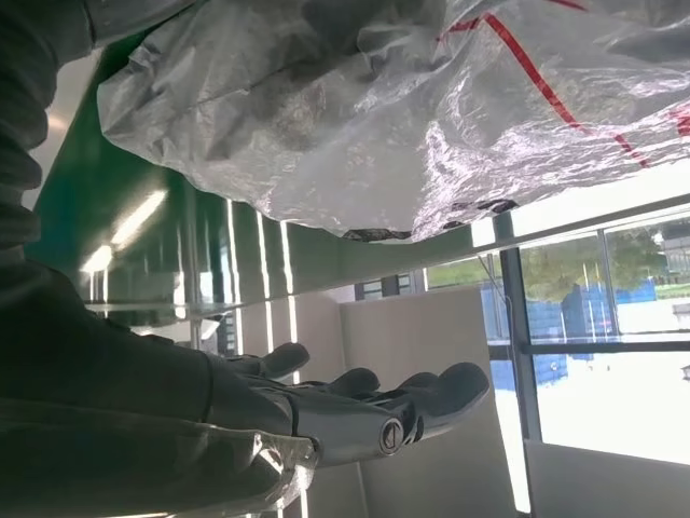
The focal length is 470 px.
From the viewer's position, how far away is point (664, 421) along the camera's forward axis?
2.177 m

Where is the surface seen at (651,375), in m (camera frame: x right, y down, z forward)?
(1.524, 0.575, 2.234)

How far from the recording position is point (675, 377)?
216.2 centimetres

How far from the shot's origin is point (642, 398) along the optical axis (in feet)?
7.405

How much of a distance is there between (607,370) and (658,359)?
0.816 ft

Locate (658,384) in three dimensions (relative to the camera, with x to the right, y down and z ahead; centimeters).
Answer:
(154.1, 61.7, 221.0)

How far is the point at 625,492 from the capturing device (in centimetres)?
216.2

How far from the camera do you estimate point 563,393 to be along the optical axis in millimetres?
2532

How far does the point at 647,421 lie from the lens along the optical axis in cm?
223.2

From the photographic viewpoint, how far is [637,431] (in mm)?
2258

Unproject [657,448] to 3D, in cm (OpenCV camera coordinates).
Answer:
(152.6, 92.4, 218.9)

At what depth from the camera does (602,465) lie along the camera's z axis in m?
2.239

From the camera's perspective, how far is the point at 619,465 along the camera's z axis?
7.185ft
